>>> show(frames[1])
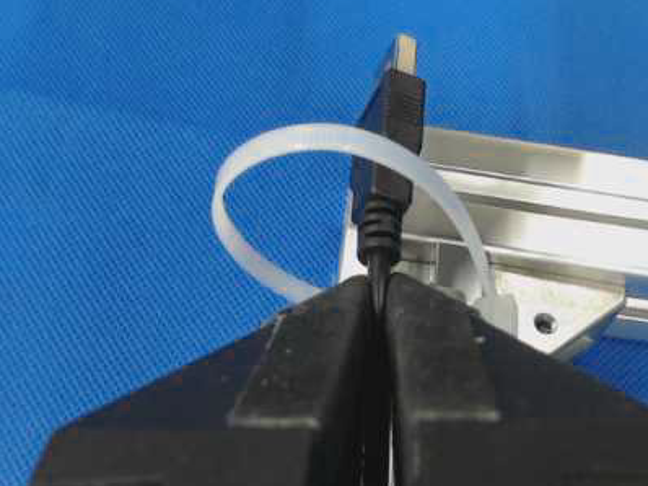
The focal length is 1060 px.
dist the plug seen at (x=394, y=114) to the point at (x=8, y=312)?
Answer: 4.1 in.
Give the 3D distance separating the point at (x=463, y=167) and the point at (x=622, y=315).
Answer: 1.8 in.
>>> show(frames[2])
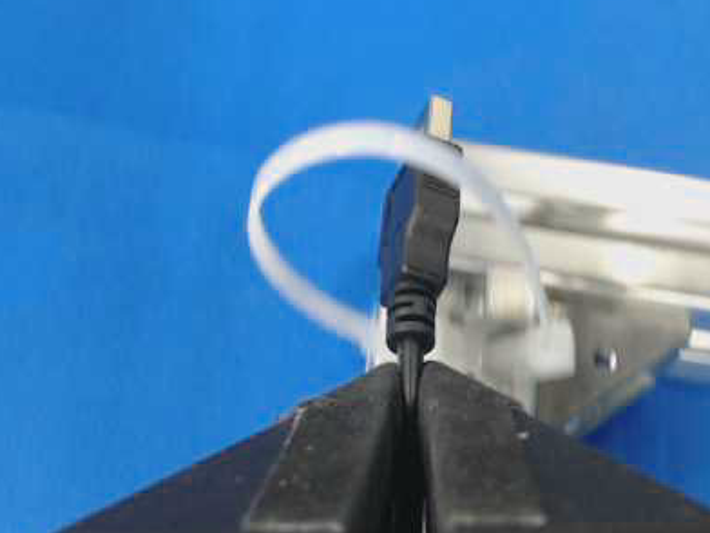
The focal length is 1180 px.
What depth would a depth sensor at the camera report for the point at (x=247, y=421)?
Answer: 9.0 in.
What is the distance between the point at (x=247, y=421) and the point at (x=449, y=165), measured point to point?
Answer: 3.6 in.
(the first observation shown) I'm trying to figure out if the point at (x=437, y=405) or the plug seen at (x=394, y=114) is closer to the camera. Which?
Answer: The point at (x=437, y=405).
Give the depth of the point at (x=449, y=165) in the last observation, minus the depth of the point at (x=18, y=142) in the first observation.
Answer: -3.8 in.
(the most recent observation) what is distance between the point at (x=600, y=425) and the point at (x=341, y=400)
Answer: 4.4 in.
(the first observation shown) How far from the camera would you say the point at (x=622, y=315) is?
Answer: 8.7 in.
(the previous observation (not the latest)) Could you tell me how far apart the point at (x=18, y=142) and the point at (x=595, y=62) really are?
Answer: 5.9 in.
